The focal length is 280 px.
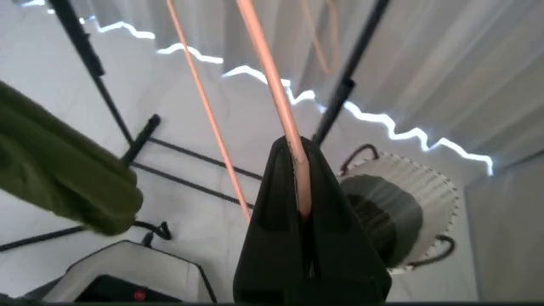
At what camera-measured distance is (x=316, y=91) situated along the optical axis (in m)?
1.505

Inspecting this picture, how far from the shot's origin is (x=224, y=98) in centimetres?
148.3

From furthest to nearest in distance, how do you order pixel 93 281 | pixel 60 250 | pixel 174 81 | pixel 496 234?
1. pixel 174 81
2. pixel 496 234
3. pixel 60 250
4. pixel 93 281

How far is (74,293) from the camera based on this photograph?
29.28 inches

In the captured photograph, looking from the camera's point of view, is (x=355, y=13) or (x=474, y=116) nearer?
(x=355, y=13)

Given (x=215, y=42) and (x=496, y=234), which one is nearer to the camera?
(x=496, y=234)

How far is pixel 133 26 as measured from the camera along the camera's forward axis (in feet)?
5.288

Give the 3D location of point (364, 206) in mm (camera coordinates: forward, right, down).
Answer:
(1139, 386, 217)

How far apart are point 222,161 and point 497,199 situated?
49.70 inches

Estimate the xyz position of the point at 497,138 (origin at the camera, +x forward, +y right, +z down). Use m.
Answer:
(1.374, 1.142, -0.073)

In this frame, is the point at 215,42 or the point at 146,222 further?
the point at 215,42

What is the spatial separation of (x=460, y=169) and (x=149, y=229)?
155.9 cm

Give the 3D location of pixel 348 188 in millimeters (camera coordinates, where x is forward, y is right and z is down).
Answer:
(1061, 301, 134)

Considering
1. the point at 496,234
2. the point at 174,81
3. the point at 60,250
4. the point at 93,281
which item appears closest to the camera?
the point at 93,281

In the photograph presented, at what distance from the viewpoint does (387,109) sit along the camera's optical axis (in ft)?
4.853

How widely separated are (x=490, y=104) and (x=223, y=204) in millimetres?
1265

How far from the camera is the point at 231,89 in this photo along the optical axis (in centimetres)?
151.3

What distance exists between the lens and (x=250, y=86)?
5.062 feet

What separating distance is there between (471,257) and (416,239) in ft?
1.832

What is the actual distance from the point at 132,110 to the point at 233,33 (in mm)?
634

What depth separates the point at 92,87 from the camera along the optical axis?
4.593ft

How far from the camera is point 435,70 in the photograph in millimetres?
1185

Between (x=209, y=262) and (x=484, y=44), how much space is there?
1.344 metres
